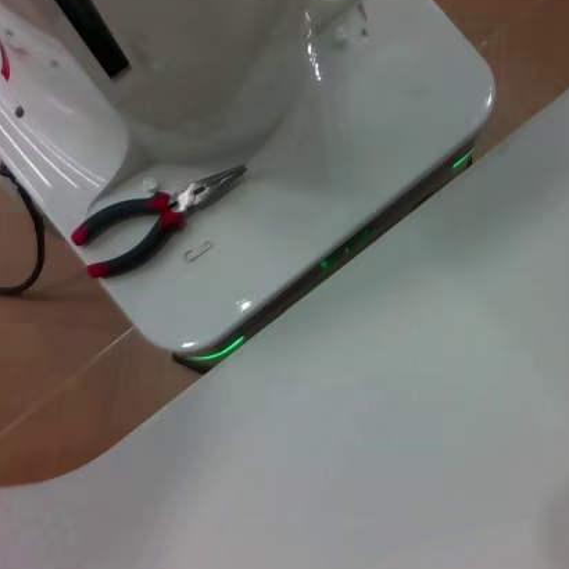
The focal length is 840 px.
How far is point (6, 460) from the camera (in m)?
0.988
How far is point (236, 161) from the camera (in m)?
0.730
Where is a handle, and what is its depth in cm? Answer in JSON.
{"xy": [121, 211], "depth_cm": 71.5}
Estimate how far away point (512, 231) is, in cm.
24.5
